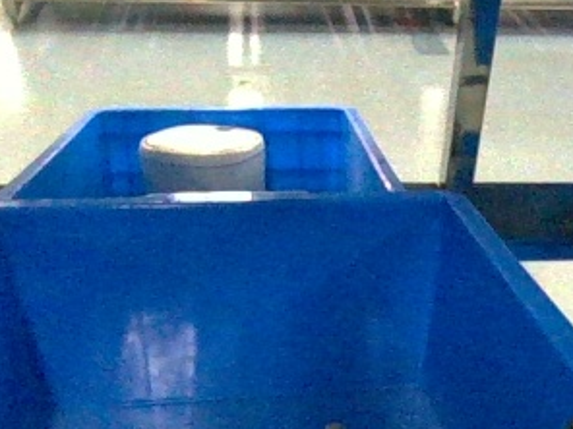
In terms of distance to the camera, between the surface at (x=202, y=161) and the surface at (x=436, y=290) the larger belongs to the surface at (x=202, y=161).
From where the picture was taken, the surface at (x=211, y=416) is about 61.7cm away.
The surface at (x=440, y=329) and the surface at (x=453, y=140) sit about 46.9cm from each other.
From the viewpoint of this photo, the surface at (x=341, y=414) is 61.3cm away.
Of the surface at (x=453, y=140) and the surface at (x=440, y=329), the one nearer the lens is the surface at (x=440, y=329).
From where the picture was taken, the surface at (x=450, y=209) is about 58.1cm away.
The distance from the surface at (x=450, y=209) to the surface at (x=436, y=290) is 6.9cm.
